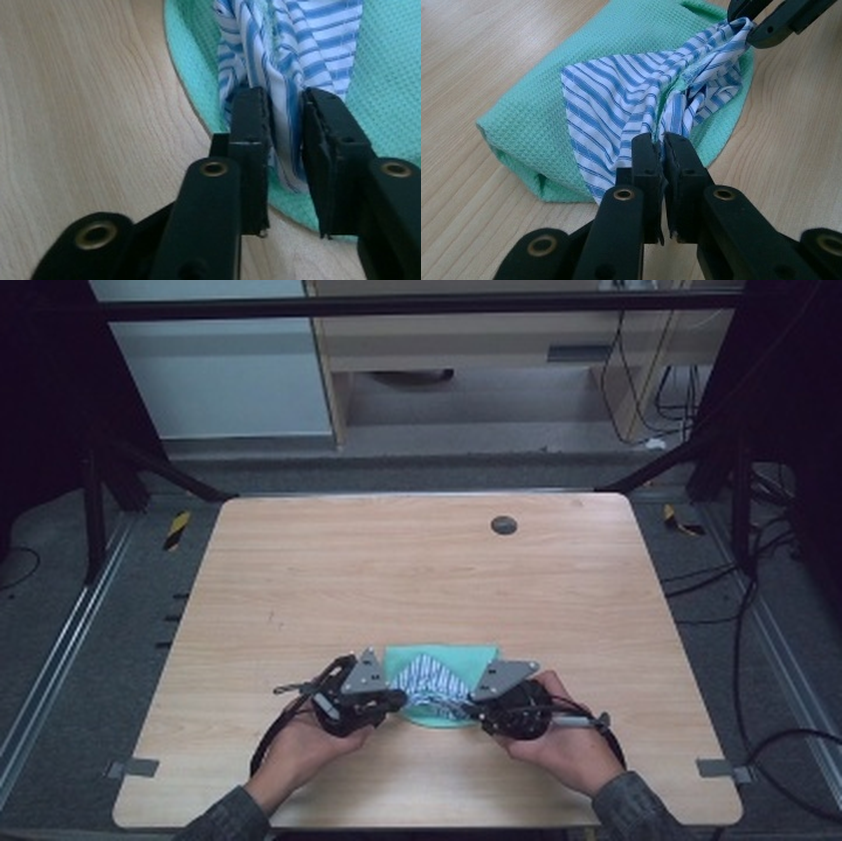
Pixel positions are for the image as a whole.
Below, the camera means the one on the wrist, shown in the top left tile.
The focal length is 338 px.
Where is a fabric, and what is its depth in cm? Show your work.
Pixel: (291, 8)
Edges: (218, 59), (361, 4)
Size in pixels = √((361 − 218)² + (59 − 4)²) = 153 px
Actual size ≈ 6.7 cm
Depth = focal length × actual size / size in pixels = 338 × 6.7 / 153 = 14.8 cm
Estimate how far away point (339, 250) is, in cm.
12.7
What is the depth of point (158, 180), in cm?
13.0
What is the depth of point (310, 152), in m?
0.090
